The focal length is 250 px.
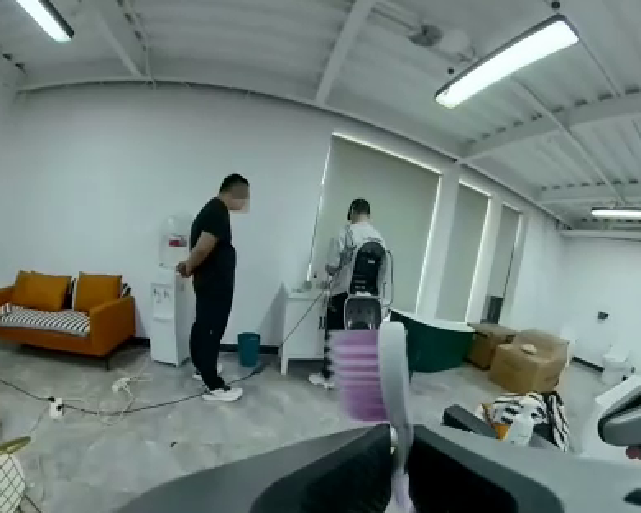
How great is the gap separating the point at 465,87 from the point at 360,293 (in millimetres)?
1690

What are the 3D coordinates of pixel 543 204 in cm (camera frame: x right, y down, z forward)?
(345.4, -103.4, 300.4)

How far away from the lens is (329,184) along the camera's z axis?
108.36 inches

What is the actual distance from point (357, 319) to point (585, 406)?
2.751 metres

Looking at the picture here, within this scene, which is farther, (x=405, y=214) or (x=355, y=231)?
(x=405, y=214)

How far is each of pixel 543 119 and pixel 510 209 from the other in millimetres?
2076

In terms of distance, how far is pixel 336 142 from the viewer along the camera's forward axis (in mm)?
2754

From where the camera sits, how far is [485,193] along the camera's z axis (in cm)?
313.8

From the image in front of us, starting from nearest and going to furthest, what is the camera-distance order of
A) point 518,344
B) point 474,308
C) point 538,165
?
point 518,344 < point 538,165 < point 474,308

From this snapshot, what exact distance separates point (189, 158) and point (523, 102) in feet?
10.075

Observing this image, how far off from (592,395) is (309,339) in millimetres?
3539

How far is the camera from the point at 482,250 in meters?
3.177

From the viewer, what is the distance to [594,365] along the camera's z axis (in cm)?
230.9

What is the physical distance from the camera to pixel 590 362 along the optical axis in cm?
238.1

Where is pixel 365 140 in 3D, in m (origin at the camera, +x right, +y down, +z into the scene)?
(0.458, -1.335, 2.776)

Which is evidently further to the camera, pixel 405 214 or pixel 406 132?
pixel 405 214

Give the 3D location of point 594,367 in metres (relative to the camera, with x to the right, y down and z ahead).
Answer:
(4.617, 1.740, 2.294)

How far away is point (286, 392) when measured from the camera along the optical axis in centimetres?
184.9

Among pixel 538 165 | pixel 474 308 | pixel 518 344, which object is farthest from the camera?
pixel 474 308

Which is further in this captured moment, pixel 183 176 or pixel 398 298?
pixel 398 298

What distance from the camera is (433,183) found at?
9.866ft

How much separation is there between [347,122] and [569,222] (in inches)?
170.42

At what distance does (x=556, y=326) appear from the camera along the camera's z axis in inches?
127.28
